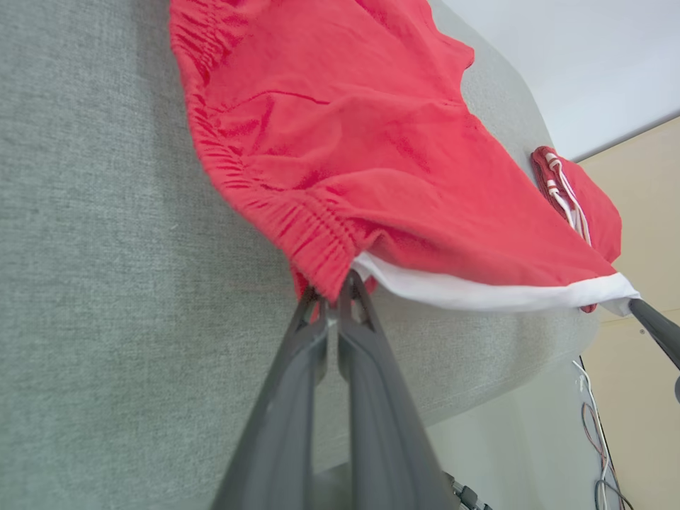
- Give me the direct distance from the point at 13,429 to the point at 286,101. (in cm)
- 15.7 cm.
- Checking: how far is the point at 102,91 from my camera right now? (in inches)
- 5.1 in.
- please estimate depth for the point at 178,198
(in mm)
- 139 mm.
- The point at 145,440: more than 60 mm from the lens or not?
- Yep.
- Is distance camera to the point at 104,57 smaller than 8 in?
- Yep.
